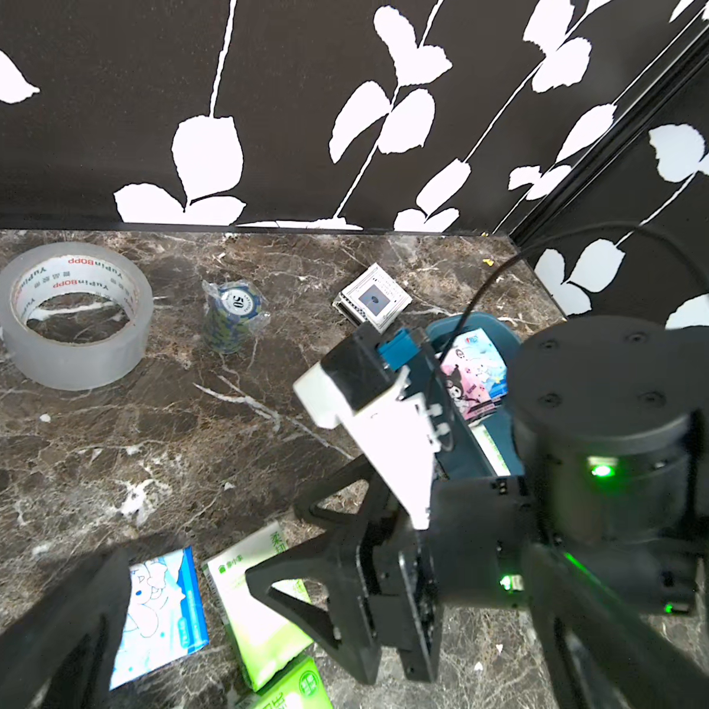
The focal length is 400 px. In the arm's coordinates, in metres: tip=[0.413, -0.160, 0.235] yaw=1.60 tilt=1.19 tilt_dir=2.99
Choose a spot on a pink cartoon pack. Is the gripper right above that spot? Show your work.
Pink cartoon pack: pixel (470, 373)
Where the gripper would land: (198, 641)
Gap right in the picture ≈ 0.220 m
Gap up in the picture ≈ 0.216 m
Picture right, in the arm's axes = (cos(yaw), sin(yaw)) = (cos(1.60), sin(1.60)) = (-0.029, 1.000)
Picture up, in the arm's axes = (-sin(yaw), cos(yaw)) = (-1.000, -0.029)
Move = gap right × picture right + gap up × picture up = 0.220 × (-0.029, 1.000) + 0.216 × (-1.000, -0.029) = (-0.222, 0.214) m
Goal = tip + move = (0.413, -0.160) + (-0.222, 0.214) = (0.191, 0.054) m
Length of the move = √((-0.222)² + 0.214²) = 0.308 m
Lined up (within 0.02 m)? 0.308 ≥ 0.02, so no
